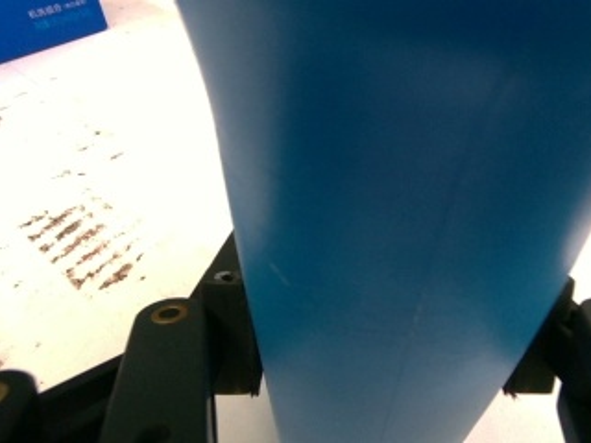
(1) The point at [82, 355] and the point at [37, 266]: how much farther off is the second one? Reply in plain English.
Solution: Estimated 3 centimeters.
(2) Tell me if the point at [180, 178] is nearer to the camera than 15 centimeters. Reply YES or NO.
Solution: NO
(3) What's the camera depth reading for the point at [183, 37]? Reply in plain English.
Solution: The camera is 38 centimeters from the point at [183, 37].
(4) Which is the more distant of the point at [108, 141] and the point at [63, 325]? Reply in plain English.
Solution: Farther: the point at [108, 141]
